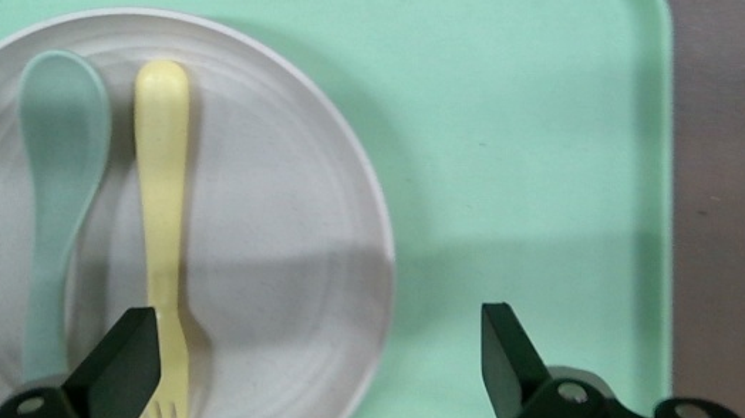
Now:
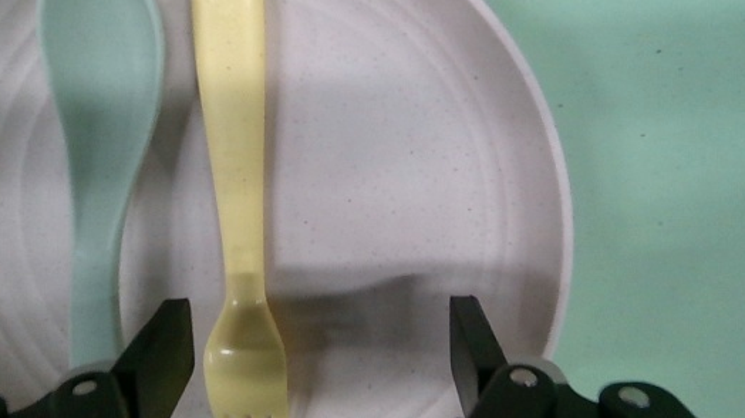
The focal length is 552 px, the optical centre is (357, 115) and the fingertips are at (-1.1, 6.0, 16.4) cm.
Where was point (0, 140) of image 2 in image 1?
out of view
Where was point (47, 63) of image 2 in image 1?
[23, 129]
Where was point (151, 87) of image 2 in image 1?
[100, 151]
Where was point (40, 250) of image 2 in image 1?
[6, 265]
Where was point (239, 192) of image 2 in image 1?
[162, 231]
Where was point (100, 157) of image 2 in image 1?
[58, 199]
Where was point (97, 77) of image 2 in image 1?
[59, 142]
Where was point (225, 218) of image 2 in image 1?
[150, 249]
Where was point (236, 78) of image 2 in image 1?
[164, 147]
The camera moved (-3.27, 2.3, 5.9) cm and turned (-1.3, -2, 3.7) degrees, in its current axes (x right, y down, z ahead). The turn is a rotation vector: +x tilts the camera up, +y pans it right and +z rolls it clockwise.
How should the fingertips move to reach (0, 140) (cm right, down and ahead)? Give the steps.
Match in image 1: out of view, so can't triangulate
Depth by eye ≈ 17.0 cm
Right of the camera = (x - centre x) · depth / focal length = (0 - 357) · 17.0 / 552 = -11.0 cm
Down from the camera = (y - centre y) · depth / focal length = (140 - 115) · 17.0 / 552 = 0.8 cm
Offset = (right, down, depth) - fingertips = (-11.0, 0.8, 17.0) - (-1.1, 6.0, 16.4) = (-9.9, -5.2, 0.6) cm
Would the fingertips close on that exact spot? no
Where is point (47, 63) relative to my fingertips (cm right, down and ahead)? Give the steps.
Match in image 1: (23, 129)
Lens distortion: small
Corrected for the turn = (23, 129) rotated by (1.3, 2, -3.7) degrees = (50, 137)
Disparity in y = 137 - 63 = 74 px
Pixels from centre = 137 - 115 = 22 px
Depth = (focal length · move down - pixels from centre · move ahead) / disparity = (552 · 2.3 - 22 · 5.9) / 74 = (1269.6 - 129.8) / 74 = 1139.8 / 74 = 15.4 cm
Right of the camera = (x - centre x) · depth / focal length = (47 - 357) · 15.4 / 552 = -8.6 cm
Down from the camera = (y - centre y) · depth / focal length = (63 - 115) · 15.4 / 552 = -1.5 cm
Offset = (right, down, depth) - fingertips = (-8.6, -1.5, 15.4) - (-1.1, 6.0, 16.4) = (-7.5, -7.5, -1.0) cm
Would the fingertips close on that exact spot? no
